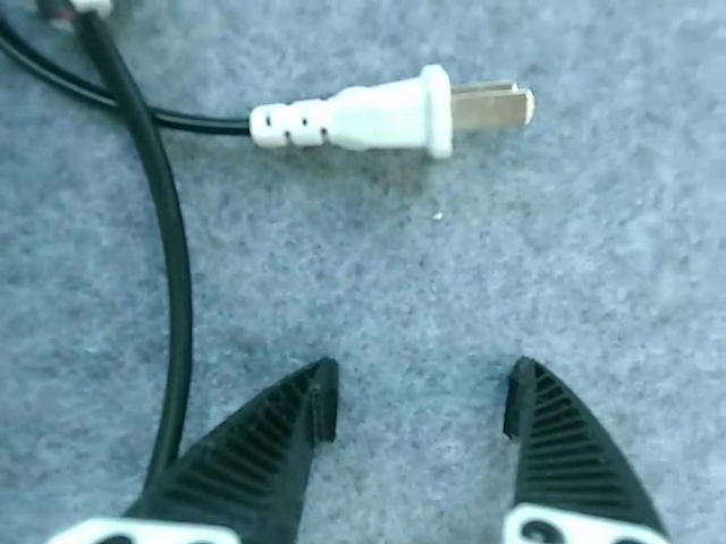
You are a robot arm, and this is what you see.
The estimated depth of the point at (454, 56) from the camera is 4.9 inches.
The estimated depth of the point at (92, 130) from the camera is 4.8 inches.
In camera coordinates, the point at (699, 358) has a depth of 5.4 inches.
